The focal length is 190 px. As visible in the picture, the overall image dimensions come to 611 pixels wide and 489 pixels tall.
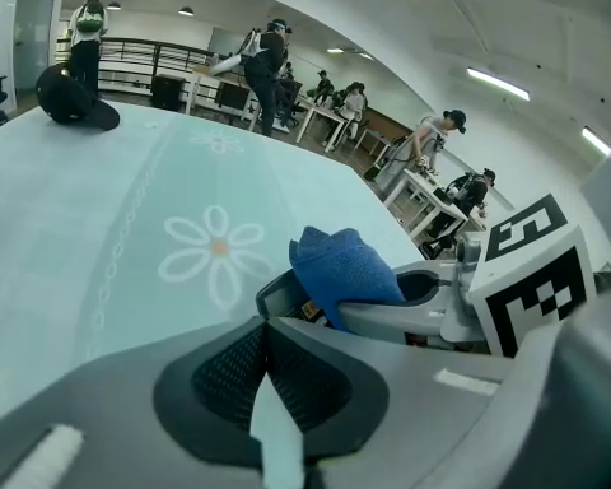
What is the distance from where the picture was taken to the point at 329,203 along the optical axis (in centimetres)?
45.8

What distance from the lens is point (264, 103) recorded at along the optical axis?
6.228 feet

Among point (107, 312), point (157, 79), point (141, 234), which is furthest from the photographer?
point (157, 79)

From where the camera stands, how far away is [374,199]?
2.162 ft

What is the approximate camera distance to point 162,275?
0.166 metres

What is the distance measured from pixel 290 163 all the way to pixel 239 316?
17.92 inches

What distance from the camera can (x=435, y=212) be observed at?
5.585 feet

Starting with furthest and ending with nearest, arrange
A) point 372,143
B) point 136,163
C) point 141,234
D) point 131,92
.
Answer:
1. point 372,143
2. point 131,92
3. point 136,163
4. point 141,234

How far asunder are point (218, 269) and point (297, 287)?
0.094 m

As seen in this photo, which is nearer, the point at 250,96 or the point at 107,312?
the point at 107,312

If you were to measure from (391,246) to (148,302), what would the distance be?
48.8 cm

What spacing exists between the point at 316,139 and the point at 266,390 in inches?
183.46

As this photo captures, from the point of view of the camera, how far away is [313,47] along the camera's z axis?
4.282 metres

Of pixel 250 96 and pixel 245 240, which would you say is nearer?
pixel 245 240

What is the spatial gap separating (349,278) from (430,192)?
6.335 feet

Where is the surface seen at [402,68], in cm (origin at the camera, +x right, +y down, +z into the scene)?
(218.3, -345.5, 288.3)

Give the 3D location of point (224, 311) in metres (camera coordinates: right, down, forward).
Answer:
(-0.081, 0.071, 0.182)

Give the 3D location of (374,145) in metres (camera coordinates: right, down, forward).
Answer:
(2.012, -2.671, 4.915)

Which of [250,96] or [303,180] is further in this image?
[250,96]

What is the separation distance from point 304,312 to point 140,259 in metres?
0.186

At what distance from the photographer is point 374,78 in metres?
4.100

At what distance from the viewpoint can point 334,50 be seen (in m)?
4.124

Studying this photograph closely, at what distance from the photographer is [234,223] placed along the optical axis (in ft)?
0.872
